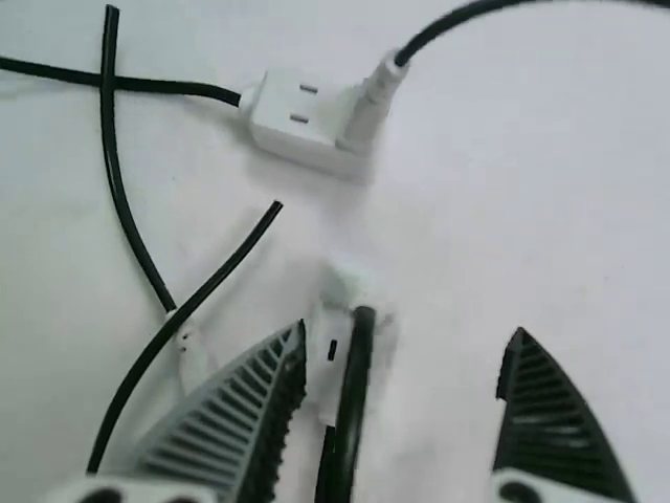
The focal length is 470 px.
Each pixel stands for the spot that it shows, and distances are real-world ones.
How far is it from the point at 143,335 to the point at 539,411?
151 mm

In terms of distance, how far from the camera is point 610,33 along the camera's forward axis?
197mm

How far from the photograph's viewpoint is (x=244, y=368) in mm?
107

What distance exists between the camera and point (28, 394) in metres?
0.188

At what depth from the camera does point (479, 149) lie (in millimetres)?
194

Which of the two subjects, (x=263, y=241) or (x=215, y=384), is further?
(x=263, y=241)

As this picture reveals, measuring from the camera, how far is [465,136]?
19.6cm

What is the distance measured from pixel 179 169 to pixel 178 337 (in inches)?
2.84

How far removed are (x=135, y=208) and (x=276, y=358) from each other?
0.123 metres

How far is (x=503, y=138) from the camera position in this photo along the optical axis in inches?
7.64

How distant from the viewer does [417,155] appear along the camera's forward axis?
196 millimetres

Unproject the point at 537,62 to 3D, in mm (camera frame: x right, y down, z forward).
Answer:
(84, -80, 198)

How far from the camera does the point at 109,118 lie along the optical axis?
207 mm

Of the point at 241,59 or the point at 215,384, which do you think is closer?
the point at 215,384

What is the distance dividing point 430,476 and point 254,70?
0.179 meters

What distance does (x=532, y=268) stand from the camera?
0.184 meters

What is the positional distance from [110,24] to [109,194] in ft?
0.259

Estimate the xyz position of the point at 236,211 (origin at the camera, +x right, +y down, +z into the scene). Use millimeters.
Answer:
(-42, -18, 198)

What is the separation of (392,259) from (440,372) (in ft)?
0.153

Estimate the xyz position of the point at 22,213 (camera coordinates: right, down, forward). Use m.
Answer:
(-0.136, -0.018, 0.206)

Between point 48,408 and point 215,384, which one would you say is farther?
point 48,408
